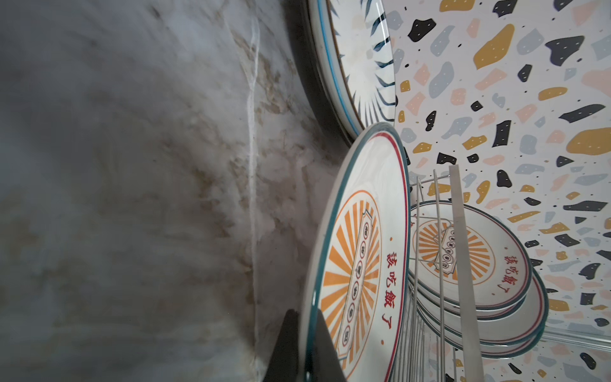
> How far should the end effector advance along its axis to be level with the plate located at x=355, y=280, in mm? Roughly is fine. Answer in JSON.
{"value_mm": 52}
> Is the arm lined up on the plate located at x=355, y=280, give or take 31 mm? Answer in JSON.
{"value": false}
